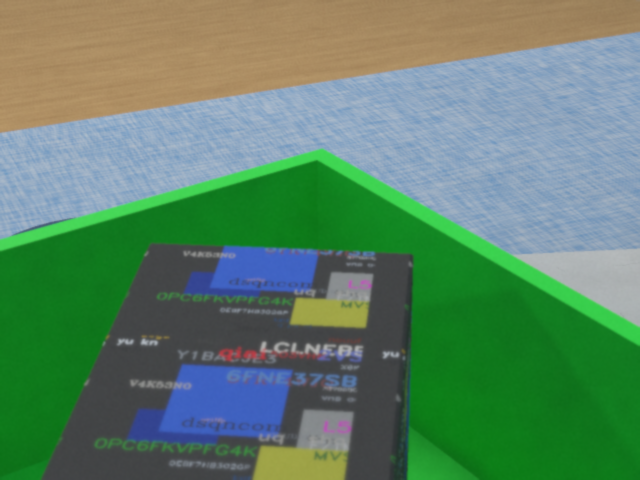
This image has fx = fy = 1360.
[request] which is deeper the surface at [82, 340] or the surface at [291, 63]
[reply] the surface at [291, 63]
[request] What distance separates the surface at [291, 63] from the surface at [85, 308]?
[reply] around 213.6 centimeters
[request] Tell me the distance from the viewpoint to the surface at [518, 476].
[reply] around 37.9 centimeters
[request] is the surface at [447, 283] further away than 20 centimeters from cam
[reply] yes
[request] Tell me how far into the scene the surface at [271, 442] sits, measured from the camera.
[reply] around 25.5 centimeters
